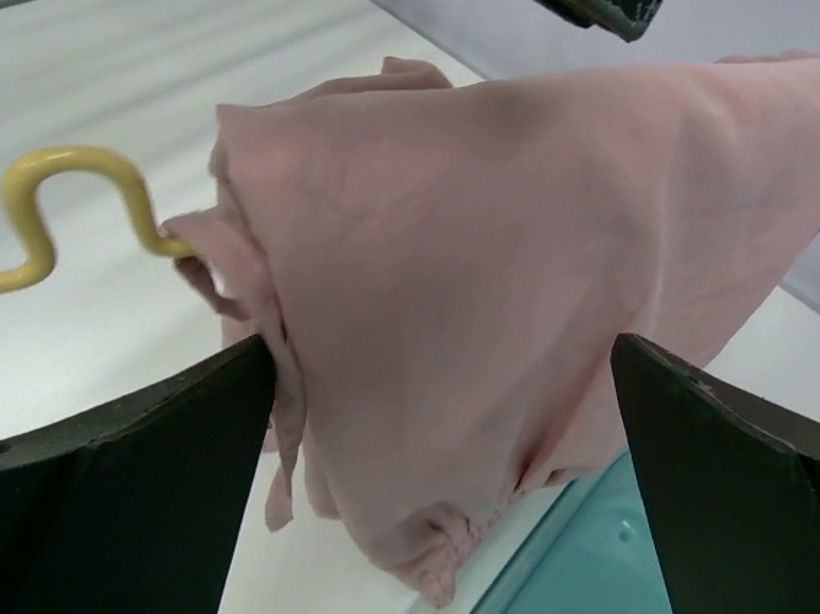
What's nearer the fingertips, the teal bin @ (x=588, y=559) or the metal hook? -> The metal hook.
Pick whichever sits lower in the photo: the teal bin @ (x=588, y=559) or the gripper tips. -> The teal bin @ (x=588, y=559).
